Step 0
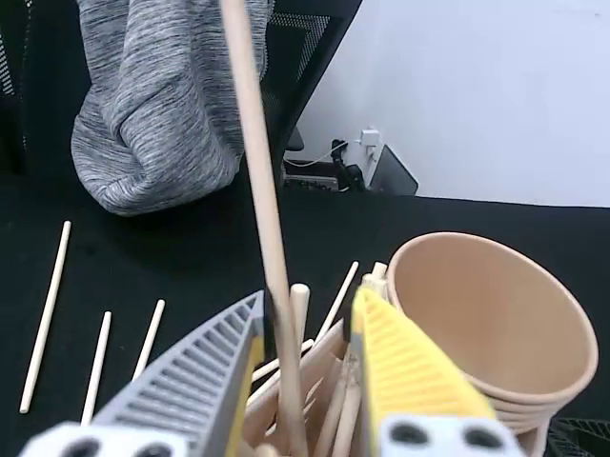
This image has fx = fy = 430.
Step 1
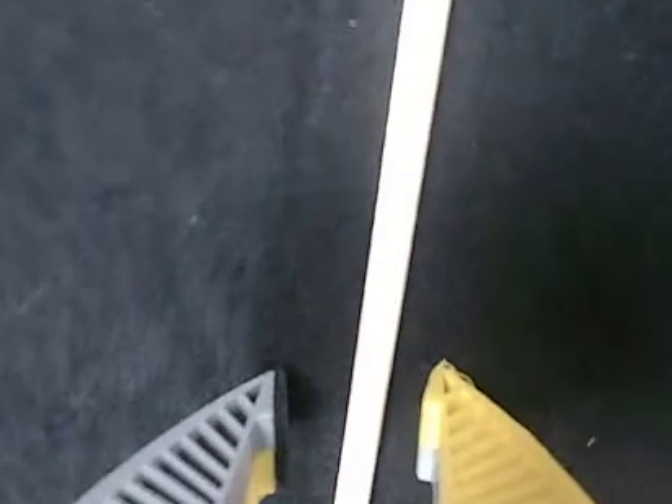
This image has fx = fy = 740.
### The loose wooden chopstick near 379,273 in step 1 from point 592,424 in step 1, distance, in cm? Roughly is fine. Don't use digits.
Four centimetres.

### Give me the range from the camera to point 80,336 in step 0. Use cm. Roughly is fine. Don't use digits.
Thirty-two centimetres.

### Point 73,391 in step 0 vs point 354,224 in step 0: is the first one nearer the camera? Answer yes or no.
Yes.

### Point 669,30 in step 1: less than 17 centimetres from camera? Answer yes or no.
Yes.

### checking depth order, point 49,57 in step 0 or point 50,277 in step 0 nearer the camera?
Point 50,277 in step 0.

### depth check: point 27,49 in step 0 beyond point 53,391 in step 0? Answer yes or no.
Yes.

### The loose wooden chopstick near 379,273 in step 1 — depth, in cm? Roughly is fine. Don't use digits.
Eleven centimetres.

